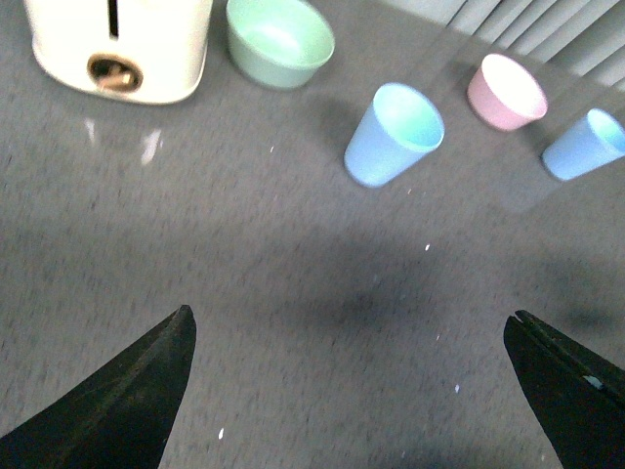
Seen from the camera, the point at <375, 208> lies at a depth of 40.5 cm.
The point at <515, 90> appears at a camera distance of 59.4 cm.
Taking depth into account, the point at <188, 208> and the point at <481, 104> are 44.5 cm apart.
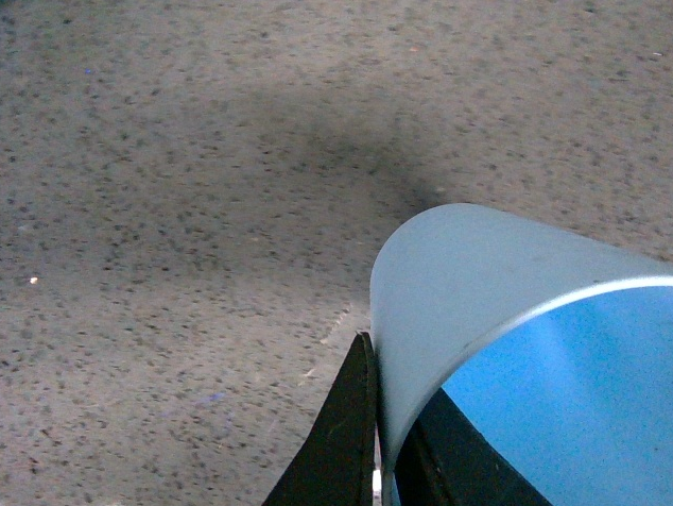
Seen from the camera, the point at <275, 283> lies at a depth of 17.2 cm.
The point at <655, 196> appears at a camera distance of 19.3 cm.
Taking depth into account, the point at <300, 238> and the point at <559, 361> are 10.2 cm apart.
